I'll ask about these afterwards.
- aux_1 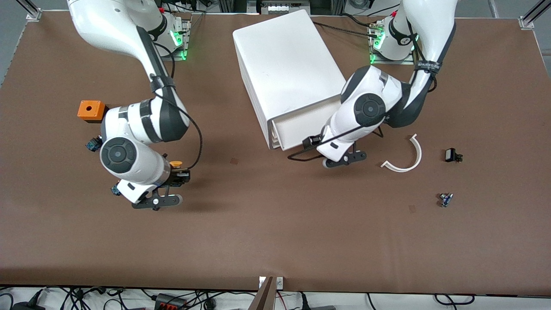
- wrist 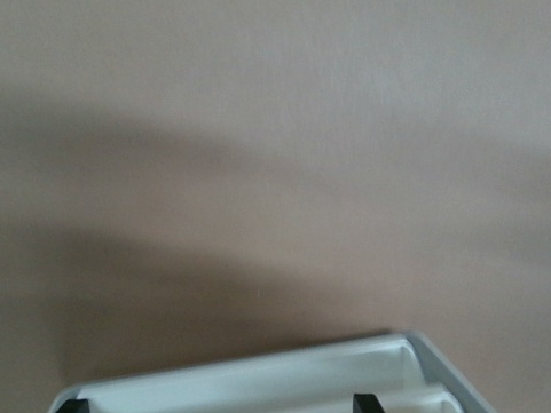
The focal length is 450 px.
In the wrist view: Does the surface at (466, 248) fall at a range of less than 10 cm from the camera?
No
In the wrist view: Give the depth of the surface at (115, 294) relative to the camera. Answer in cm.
Approximately 31.2 cm
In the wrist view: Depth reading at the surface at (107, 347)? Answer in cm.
Approximately 32.1 cm
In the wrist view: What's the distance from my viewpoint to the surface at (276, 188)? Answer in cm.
Approximately 31.3 cm
